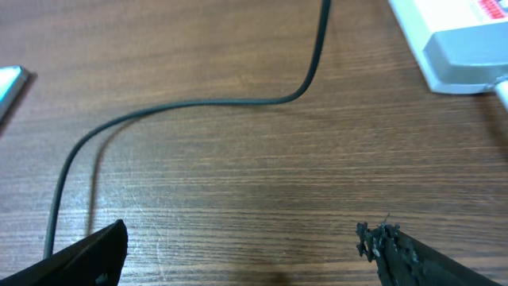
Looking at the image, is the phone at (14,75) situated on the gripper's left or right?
left

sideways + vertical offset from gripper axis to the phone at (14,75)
21.6 cm to the left, then 3.1 cm up

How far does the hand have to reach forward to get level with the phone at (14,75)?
16.2 cm

